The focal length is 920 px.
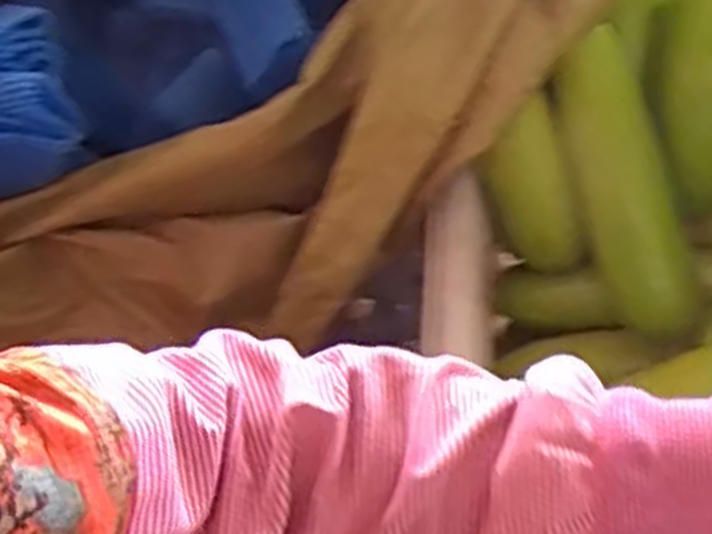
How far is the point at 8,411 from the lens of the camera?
9.65 inches

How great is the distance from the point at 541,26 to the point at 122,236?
265 millimetres

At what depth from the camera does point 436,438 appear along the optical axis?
0.991ft

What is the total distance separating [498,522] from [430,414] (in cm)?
3.9

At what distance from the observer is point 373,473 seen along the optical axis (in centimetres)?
29.8

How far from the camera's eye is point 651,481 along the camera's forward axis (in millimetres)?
283

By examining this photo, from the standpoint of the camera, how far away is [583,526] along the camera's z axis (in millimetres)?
288

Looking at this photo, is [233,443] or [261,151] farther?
[261,151]

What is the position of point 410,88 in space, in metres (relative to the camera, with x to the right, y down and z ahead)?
(0.030, -0.096, 0.485)

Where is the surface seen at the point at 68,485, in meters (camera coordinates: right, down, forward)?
(-0.072, 0.054, 0.245)

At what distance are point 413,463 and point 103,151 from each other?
32.7 centimetres

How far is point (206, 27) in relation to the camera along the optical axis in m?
0.598

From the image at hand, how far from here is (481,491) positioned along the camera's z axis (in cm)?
29.1

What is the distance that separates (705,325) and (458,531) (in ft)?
1.070

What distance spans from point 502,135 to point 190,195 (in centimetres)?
18.0

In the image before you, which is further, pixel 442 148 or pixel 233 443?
pixel 442 148

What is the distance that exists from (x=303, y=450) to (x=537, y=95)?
28.0 cm

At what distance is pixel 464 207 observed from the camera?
0.539 m

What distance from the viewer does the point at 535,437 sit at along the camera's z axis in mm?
291

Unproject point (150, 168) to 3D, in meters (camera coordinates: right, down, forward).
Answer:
(-0.111, -0.055, 0.507)
